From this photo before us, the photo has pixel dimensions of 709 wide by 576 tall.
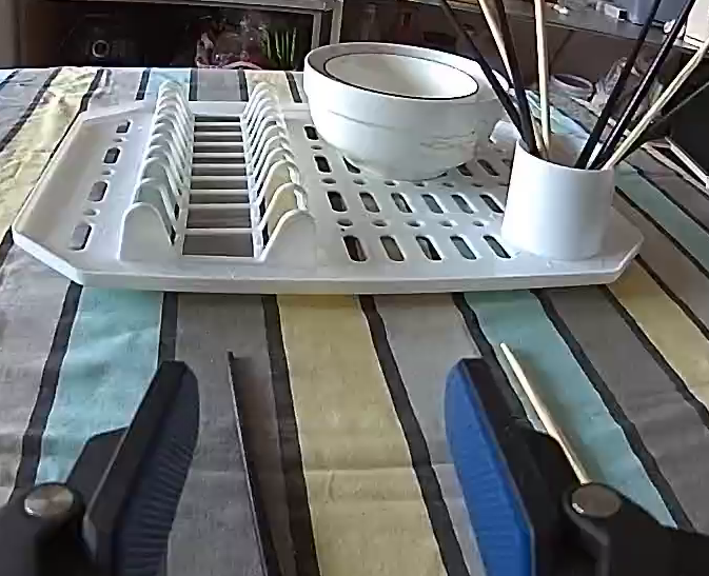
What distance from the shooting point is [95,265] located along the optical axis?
1.034 ft

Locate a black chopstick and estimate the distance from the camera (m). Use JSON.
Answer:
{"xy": [269, 547], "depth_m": 0.211}

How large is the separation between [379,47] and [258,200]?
0.673 ft

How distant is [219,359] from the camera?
0.29 m

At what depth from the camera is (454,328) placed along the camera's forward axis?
13.13 inches

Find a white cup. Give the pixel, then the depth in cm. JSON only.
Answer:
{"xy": [560, 201], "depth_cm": 36.7}

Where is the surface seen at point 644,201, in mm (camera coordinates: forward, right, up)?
(512, 248, 68)

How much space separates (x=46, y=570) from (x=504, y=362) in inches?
10.70

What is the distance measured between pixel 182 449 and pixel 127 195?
0.32 meters

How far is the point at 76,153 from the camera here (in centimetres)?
43.8

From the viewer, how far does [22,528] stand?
2.72 inches

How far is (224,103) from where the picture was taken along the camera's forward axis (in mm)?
552

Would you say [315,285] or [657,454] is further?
[315,285]

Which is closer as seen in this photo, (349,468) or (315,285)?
(349,468)

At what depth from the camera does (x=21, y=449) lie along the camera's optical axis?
8.86 inches

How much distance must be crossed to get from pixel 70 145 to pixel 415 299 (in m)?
0.28

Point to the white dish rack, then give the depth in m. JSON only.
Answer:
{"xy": [329, 264], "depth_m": 0.358}

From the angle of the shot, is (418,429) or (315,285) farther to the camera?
(315,285)

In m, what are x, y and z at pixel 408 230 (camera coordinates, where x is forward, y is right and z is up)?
(0.404, 0.034, 0.036)

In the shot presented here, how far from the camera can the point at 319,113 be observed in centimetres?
44.6
